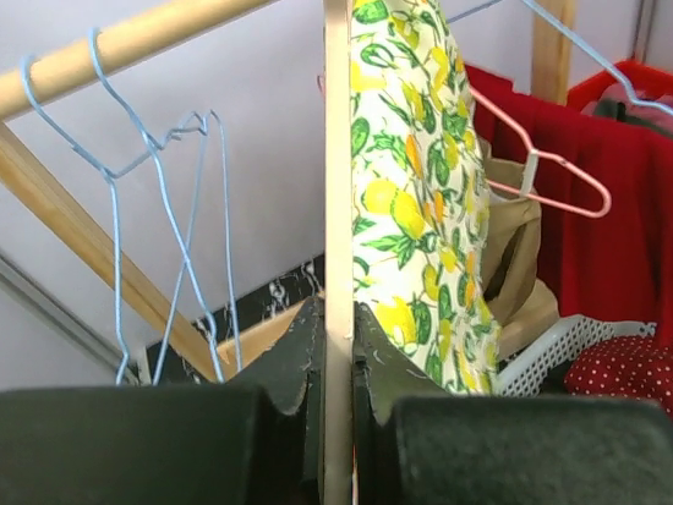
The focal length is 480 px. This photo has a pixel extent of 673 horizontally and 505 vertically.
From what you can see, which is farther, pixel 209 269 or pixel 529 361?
pixel 209 269

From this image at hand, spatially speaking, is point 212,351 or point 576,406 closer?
point 576,406

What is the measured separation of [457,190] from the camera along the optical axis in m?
0.311

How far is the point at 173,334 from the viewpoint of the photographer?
1.788 feet

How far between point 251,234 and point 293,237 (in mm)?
82

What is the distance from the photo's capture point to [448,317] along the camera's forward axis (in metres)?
0.252

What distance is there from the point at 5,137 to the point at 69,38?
0.271 m

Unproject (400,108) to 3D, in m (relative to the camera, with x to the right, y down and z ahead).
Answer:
(0.033, -0.075, 0.246)

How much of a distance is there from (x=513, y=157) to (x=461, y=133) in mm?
233

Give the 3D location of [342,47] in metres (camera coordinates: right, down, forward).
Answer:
(0.002, -0.060, 0.137)

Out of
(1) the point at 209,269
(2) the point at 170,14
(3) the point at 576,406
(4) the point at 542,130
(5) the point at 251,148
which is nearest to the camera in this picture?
(3) the point at 576,406

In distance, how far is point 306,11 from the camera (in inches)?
25.67

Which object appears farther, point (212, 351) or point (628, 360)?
point (212, 351)

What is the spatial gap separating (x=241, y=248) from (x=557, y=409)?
0.847 meters

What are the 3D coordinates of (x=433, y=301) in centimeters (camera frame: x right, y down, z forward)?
(4.8, 2.4, 23.3)

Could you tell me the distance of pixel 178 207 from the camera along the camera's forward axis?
758mm

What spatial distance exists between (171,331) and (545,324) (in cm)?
44.9

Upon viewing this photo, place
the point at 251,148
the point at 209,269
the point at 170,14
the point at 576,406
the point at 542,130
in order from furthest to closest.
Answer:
the point at 209,269 > the point at 251,148 > the point at 542,130 > the point at 170,14 > the point at 576,406

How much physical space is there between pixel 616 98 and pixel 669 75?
0.320 ft

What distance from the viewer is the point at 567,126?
0.462 m

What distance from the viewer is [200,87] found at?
658 mm

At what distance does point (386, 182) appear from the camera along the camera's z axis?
226 millimetres

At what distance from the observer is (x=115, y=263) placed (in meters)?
0.461
